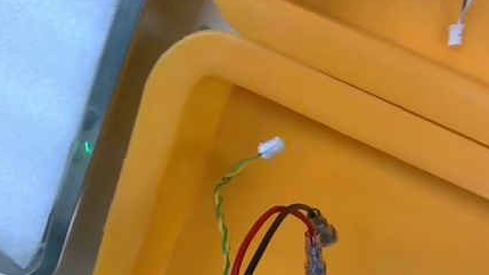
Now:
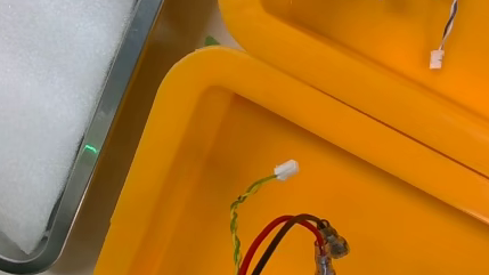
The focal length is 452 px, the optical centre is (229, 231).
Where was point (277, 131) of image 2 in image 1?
[282, 124]
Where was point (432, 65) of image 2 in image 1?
[451, 41]
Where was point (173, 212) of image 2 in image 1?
[175, 217]
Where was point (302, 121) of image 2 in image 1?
[308, 110]
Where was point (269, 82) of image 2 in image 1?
[269, 68]
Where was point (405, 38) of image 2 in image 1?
[419, 13]
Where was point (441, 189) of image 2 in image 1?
[471, 180]
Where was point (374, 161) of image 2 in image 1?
[392, 151]
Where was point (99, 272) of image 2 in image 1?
out of view
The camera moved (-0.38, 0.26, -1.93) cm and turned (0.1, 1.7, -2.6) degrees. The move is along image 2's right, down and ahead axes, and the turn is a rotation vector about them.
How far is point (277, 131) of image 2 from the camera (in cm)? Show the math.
In image 1: (282, 124)
Lens distortion: small
Without the rotation = (282, 124) rotated by (-0.1, -1.7, 2.6) degrees = (273, 127)
Shift in x = 273 - 277 = -4 px, too small to triangulate
Depth ≈ 24.4 cm
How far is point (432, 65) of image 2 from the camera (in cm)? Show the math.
In image 1: (451, 41)
Lens distortion: small
Without the rotation = (451, 41) rotated by (-0.1, -1.7, 2.6) degrees = (443, 54)
Shift in x = 443 - 432 = 11 px
Pixels from centre = 443 - 229 = 214 px
Depth = (focal length * move right - pixels from centre * move ahead) / shift = (452 * (-0.38) - 214 * (-1.93)) / 11 = (-171.76 - (-413.02)) / 11 = 241.26 / 11 = 21.9 cm
